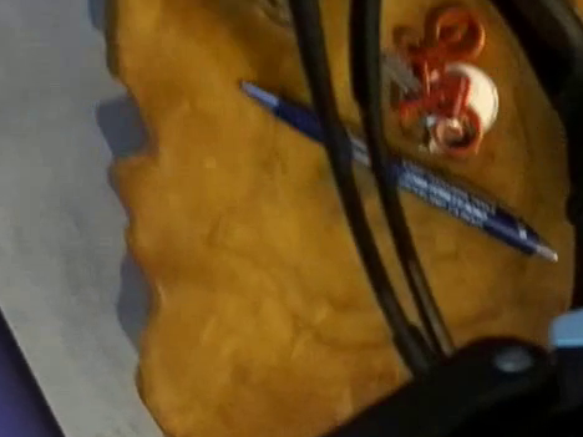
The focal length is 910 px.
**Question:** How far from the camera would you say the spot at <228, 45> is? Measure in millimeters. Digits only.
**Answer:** 363

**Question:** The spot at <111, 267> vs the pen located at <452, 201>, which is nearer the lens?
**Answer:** pen located at <452, 201>

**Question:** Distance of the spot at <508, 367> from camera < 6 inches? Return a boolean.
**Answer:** True

